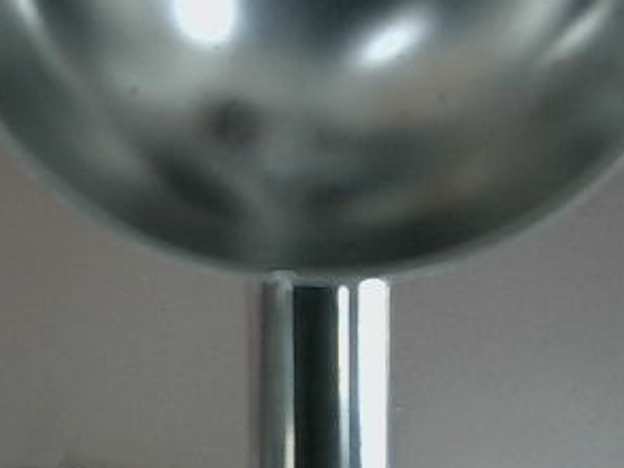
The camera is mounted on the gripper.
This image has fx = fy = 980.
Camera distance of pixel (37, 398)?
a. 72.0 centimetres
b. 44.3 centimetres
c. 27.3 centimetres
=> b
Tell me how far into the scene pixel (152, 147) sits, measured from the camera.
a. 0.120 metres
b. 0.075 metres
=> a
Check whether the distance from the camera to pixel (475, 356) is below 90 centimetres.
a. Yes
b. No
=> a
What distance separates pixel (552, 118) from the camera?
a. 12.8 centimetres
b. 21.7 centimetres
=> a
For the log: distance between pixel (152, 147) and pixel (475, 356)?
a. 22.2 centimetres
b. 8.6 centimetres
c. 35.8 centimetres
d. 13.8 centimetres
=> c
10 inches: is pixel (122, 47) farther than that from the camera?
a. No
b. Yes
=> a
